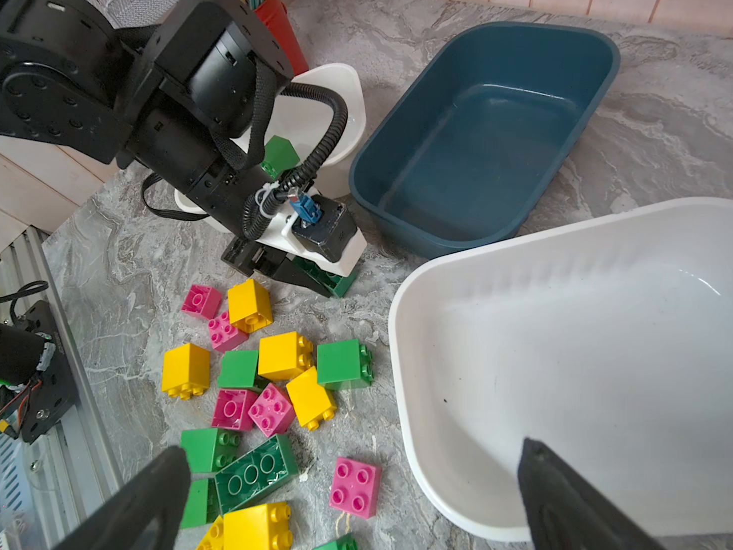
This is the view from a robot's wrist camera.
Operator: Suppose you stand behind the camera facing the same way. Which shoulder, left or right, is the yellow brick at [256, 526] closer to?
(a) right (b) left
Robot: b
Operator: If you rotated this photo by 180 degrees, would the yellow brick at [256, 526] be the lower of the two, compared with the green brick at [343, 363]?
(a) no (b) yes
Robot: a
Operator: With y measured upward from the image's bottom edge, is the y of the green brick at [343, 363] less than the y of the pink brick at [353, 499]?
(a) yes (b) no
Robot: b
